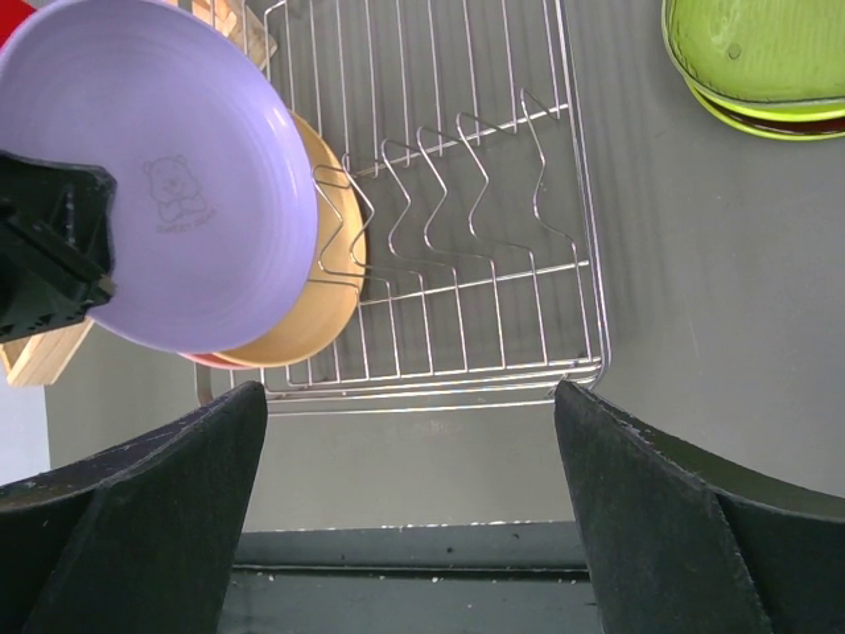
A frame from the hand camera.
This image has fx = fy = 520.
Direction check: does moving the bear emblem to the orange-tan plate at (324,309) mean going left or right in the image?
right
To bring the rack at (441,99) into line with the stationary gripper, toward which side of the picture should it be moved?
left
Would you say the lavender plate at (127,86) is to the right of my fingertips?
No
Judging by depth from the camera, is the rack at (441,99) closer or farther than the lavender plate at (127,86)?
farther
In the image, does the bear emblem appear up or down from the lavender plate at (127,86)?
down
